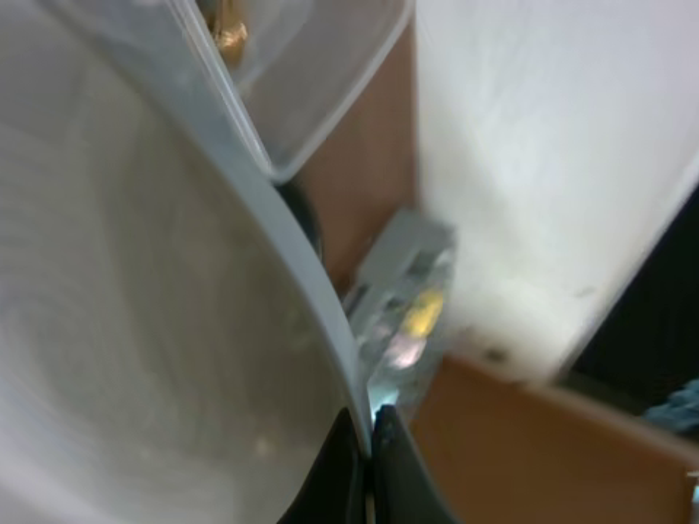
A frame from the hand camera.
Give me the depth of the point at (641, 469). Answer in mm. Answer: 981 mm
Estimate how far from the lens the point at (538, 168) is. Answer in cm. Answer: 66.7 cm
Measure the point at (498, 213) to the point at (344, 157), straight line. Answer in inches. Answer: 14.0 in
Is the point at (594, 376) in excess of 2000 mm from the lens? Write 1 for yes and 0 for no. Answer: 0
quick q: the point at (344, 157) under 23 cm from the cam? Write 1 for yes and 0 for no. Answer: 0
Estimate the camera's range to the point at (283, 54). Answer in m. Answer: 0.363 m
